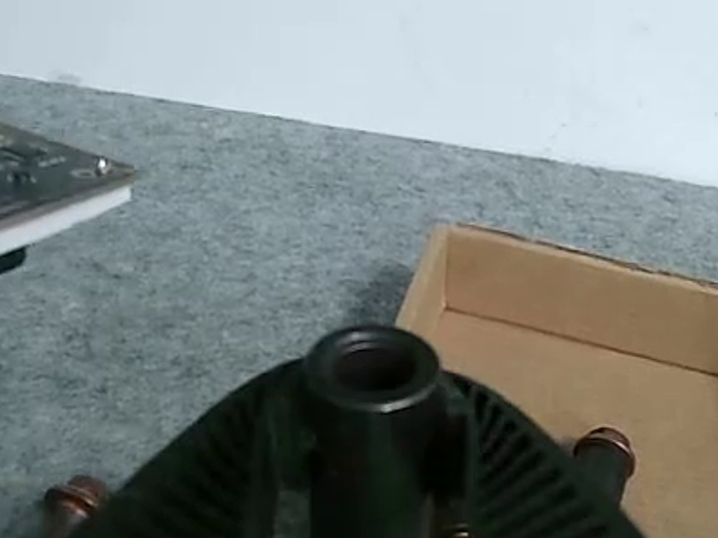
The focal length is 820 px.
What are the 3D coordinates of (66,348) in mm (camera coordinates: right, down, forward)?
(-103, 28, 300)

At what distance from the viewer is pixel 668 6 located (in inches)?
16.06

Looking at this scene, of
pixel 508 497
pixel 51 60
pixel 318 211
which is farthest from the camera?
pixel 51 60

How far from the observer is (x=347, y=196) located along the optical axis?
0.406 metres

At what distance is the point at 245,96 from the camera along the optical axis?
0.461 metres

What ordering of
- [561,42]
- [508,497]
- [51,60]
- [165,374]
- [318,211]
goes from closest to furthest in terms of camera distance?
[508,497]
[165,374]
[318,211]
[561,42]
[51,60]

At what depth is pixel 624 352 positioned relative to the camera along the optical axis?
0.328m

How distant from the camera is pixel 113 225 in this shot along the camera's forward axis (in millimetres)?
363

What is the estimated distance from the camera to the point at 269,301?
0.333 metres

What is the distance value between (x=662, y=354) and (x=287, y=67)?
0.250 m

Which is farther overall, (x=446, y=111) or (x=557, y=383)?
(x=446, y=111)

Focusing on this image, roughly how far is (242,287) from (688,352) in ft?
0.595

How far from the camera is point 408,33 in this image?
0.430 meters

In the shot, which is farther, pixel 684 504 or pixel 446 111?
pixel 446 111

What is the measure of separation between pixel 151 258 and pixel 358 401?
255mm

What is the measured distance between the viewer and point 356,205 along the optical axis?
39.9 centimetres

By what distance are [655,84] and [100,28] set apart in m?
0.302

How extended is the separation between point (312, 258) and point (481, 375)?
0.316ft

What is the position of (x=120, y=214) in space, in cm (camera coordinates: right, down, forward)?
(-10.5, -2.4, 37.0)

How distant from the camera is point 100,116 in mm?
441

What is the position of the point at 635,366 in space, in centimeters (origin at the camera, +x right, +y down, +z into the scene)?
(11.1, 3.9, 32.3)

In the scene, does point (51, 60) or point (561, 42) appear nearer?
point (561, 42)

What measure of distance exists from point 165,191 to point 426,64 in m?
0.156
